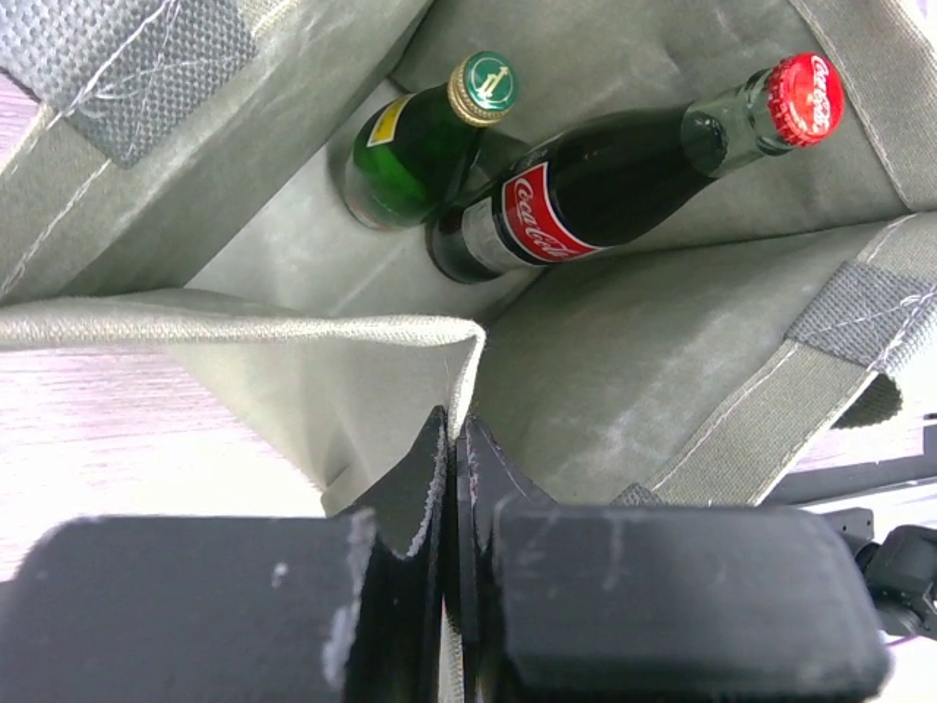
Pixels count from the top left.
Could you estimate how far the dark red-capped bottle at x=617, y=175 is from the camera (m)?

Around 0.234 meters.

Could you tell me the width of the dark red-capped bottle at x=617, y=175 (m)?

Looks like 0.050 meters.

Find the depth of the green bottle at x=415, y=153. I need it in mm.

About 290 millimeters from the camera.

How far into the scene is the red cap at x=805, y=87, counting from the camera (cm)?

The depth is 17.1 centimeters.

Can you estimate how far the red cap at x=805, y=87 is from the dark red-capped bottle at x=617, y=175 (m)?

Just about 0.075 meters.

